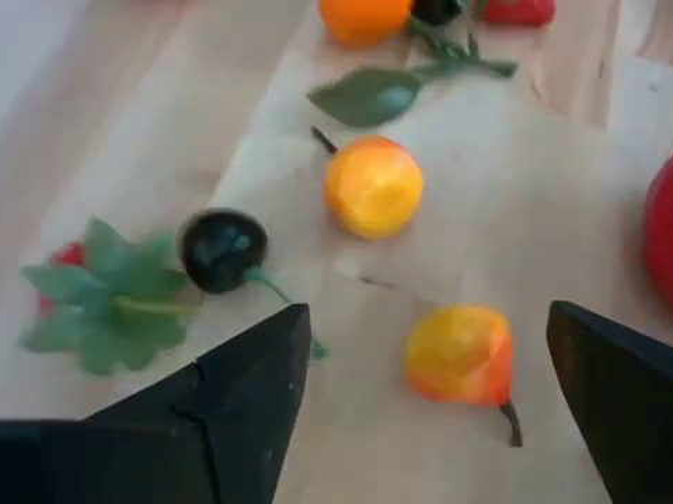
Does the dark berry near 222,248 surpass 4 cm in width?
no
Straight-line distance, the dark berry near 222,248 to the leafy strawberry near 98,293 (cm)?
3.1 cm
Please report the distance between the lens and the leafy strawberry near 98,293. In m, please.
0.111 m
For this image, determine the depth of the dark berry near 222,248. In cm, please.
12.7 cm
